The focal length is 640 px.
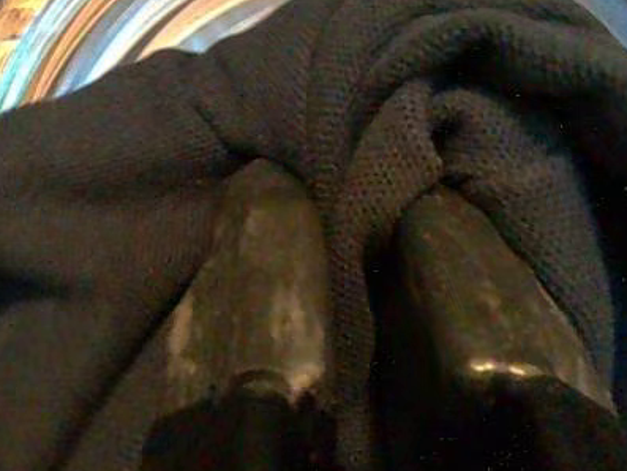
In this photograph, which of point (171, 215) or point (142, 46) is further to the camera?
point (142, 46)

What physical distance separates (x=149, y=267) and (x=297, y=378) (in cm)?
4.2

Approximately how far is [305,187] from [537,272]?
28mm

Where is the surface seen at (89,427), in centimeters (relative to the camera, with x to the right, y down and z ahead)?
(-3.1, 2.7, 8.8)

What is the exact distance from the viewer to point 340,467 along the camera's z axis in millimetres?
78

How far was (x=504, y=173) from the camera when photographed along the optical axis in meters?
0.076

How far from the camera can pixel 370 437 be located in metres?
0.079

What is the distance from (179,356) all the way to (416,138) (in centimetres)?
3.6

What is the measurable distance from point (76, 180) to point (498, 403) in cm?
7.1

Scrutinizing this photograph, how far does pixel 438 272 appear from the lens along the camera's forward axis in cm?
6.8

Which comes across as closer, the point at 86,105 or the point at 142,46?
the point at 86,105

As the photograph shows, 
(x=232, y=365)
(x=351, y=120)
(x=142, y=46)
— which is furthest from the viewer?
(x=142, y=46)

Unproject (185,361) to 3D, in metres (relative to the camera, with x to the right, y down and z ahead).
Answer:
(-0.012, 0.012, 0.060)

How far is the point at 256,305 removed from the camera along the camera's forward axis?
0.202 feet

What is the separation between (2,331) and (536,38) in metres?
0.092

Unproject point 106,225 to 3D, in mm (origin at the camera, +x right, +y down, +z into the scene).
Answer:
(-33, -2, 99)

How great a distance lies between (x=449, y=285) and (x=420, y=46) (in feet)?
0.098

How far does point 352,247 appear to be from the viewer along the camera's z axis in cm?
7.7

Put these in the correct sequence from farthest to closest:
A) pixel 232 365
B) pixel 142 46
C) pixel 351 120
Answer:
pixel 142 46 > pixel 351 120 > pixel 232 365

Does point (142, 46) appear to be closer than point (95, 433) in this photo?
No

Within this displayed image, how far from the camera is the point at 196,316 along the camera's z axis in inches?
2.50

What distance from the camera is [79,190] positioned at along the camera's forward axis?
10.0 cm

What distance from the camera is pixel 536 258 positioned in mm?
75
